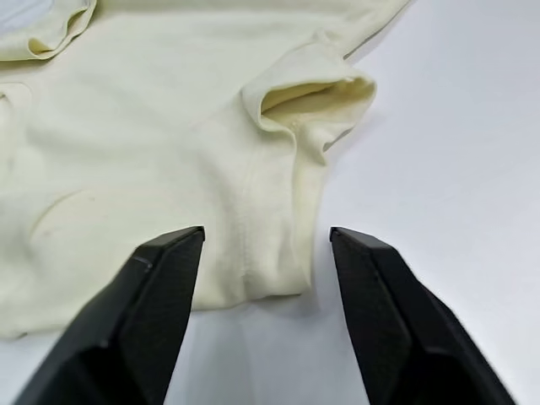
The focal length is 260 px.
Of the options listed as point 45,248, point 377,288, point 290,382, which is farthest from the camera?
point 45,248

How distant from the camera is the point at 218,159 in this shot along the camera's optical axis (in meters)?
0.126

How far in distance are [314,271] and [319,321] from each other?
0.019 m

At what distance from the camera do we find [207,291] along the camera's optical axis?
0.106m

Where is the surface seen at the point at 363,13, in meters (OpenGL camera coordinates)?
(0.062, 0.134, -0.169)

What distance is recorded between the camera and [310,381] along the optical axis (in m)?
0.089

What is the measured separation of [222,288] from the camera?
10.6cm

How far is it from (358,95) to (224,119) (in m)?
0.072

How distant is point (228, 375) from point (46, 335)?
0.083 metres

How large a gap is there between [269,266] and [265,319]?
0.068ft

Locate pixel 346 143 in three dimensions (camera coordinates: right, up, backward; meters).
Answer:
(0.039, 0.037, -0.128)

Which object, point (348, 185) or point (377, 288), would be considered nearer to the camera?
point (377, 288)

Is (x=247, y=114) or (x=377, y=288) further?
(x=247, y=114)

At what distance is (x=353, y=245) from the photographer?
0.267 ft

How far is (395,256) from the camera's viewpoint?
0.227ft

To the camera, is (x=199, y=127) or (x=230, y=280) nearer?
(x=230, y=280)

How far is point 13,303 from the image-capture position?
0.370ft

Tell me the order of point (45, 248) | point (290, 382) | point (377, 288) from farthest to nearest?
point (45, 248) > point (290, 382) > point (377, 288)

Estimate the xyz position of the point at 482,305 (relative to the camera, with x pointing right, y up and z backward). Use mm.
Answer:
(75, -31, -89)

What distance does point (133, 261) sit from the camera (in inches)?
2.67

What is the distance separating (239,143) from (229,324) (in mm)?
85

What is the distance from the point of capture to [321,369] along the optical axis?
0.297 ft

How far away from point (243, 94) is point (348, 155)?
64 millimetres
